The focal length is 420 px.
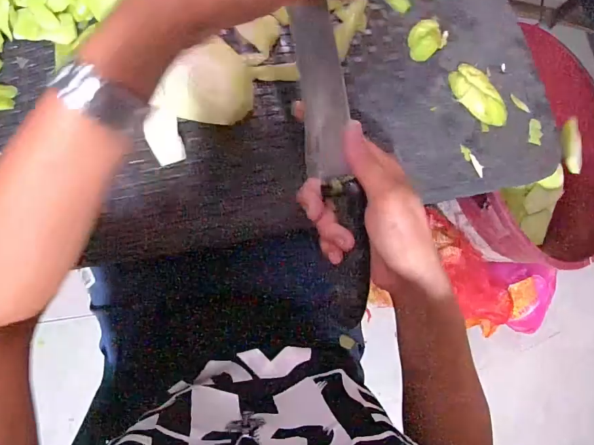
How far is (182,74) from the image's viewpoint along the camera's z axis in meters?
0.332

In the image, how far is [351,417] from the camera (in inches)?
11.51

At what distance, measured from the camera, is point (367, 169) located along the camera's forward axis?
305 mm

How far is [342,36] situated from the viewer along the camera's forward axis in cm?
38.8

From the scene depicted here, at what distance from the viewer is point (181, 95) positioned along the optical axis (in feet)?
1.093

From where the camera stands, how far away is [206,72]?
0.329 metres

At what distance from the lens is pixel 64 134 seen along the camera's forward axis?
7.19 inches

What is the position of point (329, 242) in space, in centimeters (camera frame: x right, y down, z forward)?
(2.6, 1.5, 33.2)

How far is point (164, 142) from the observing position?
0.340 metres

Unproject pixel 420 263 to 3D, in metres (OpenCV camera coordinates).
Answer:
(0.092, 0.029, 0.297)

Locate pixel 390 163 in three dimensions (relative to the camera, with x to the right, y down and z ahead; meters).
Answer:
(0.074, -0.044, 0.319)

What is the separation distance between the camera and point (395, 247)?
29.5 centimetres
